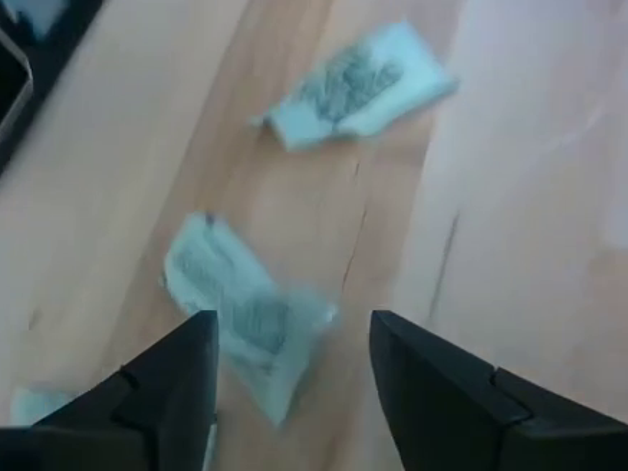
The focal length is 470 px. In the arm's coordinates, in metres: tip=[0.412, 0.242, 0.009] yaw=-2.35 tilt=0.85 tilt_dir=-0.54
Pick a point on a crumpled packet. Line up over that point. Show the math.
Crumpled packet: pixel (250, 319)
Spot straight below the gripper: (310, 343)
Error right in the picture ≈ -0.016 m
Error up in the picture ≈ 0.007 m
Picture right, in the arm's axes = (cos(yaw), sin(yaw)) = (cos(-2.35), sin(-2.35)) = (-0.703, -0.711)
Picture up, in the arm's axes = (-sin(yaw), cos(yaw)) = (0.711, -0.703)
Move = error right * picture right + error up * picture up = -0.016 * (-0.703, -0.711) + 0.007 * (0.711, -0.703) = (0.016, 0.006) m
Goal = tip + move = (0.412, 0.242) + (0.016, 0.006) = (0.428, 0.248) m
Distance to move = sqrt(0.016^2 + 0.006^2) = 0.017 m
Already lined up (within 0.02 m)? 0.017 < 0.02, so yes
